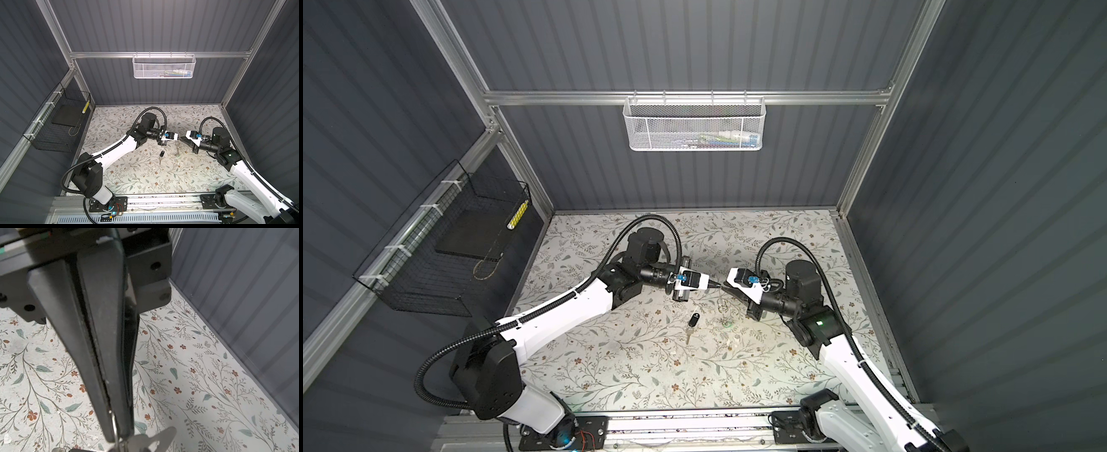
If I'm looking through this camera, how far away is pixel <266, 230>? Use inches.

23

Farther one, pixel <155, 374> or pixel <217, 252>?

pixel <217, 252>

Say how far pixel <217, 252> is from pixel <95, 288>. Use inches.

27

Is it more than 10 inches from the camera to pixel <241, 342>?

Yes.

